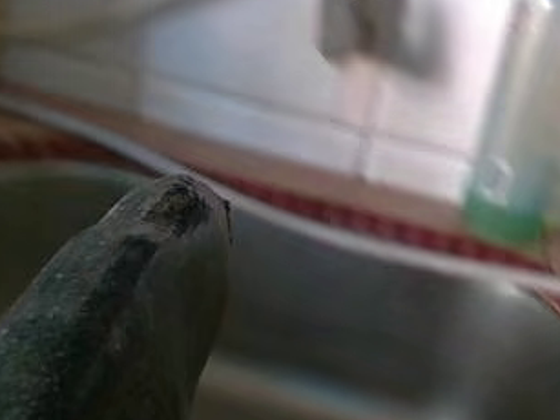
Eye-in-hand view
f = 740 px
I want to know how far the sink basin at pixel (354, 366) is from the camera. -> 528 mm
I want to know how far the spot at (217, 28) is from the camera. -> 574 mm
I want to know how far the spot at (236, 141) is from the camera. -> 600 mm
